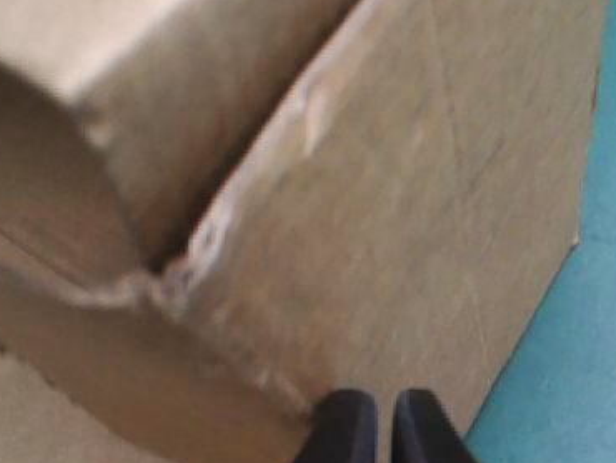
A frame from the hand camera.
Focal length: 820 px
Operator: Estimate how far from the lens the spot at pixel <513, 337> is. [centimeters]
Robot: I'd say 22.3 centimeters.
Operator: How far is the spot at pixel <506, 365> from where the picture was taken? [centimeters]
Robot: Depth: 24.4 centimeters.
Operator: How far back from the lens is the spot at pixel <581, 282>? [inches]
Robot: About 9.7 inches.
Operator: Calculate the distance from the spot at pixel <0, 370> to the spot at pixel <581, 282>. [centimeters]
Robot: Close to 19.5 centimeters.
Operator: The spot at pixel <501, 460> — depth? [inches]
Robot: 9.2 inches.
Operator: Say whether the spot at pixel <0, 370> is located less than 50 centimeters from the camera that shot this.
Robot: yep
